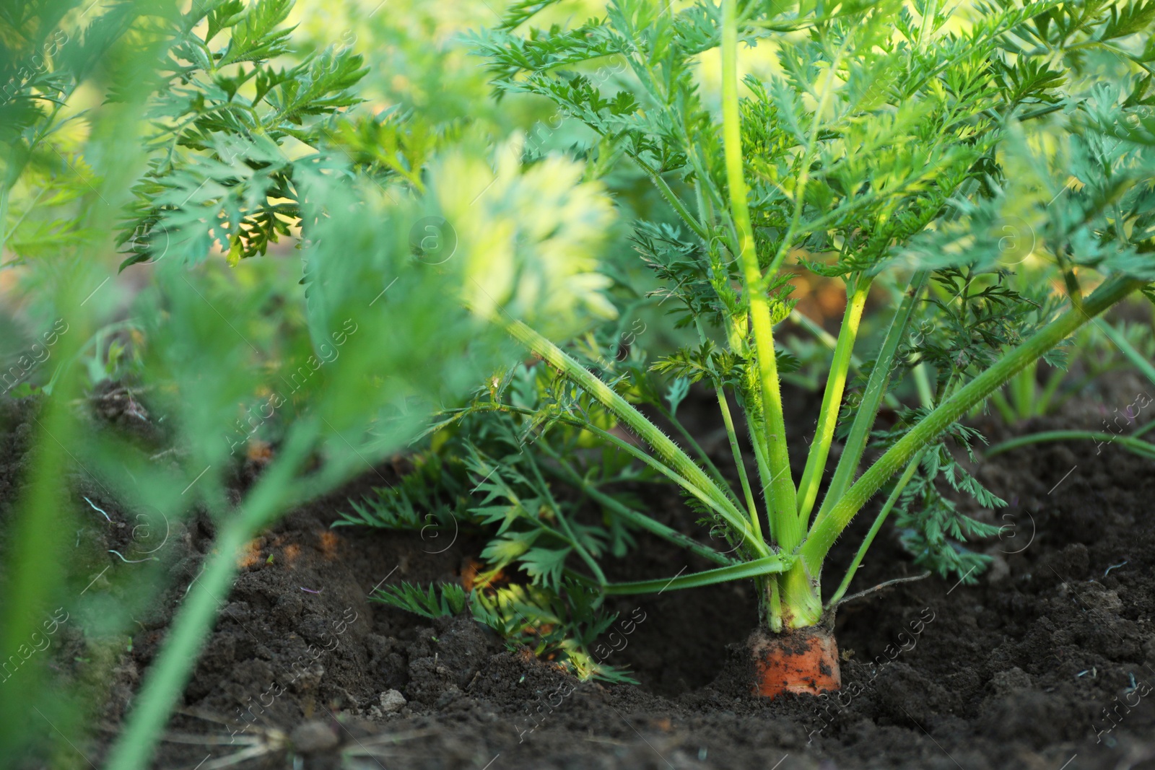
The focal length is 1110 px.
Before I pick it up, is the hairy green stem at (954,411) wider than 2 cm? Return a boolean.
false

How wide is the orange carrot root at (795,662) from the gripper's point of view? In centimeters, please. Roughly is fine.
3 cm

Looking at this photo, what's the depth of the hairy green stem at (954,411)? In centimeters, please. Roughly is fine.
42 cm

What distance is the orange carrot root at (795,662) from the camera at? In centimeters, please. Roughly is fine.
45 cm

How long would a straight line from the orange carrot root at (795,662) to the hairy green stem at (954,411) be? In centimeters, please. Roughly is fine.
12 cm

